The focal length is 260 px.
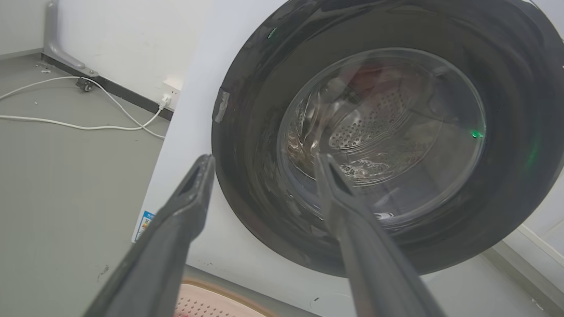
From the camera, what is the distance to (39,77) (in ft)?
2.940

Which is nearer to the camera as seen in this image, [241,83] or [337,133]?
[241,83]

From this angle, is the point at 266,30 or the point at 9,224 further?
the point at 9,224

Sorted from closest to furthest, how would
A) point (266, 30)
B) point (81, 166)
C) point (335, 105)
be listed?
1. point (266, 30)
2. point (335, 105)
3. point (81, 166)

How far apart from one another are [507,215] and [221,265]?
1.809ft

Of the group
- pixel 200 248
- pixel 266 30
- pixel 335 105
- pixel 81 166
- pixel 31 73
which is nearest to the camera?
pixel 266 30

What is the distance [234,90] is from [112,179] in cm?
59.5

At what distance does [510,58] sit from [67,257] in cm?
83.7

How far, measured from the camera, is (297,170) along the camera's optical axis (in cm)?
46.1

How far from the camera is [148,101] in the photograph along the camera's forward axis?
106.1 centimetres

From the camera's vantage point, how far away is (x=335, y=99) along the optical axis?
410 mm

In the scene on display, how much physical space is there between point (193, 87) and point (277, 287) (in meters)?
0.504

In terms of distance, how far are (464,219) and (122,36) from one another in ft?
3.843

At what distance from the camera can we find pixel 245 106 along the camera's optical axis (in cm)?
35.4

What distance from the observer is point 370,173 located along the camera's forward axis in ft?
1.623

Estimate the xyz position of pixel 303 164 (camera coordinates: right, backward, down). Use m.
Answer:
(0.038, -0.469, 0.011)

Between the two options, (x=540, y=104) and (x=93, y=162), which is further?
(x=93, y=162)

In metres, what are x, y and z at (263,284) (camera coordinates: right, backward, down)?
(-0.047, -0.623, 0.303)

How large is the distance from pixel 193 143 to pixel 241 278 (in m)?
0.377

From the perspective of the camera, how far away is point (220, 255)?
0.575m

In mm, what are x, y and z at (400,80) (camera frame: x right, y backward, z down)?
(177, -378, -117)

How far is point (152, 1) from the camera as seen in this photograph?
0.821m

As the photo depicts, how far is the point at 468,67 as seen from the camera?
1.056 ft
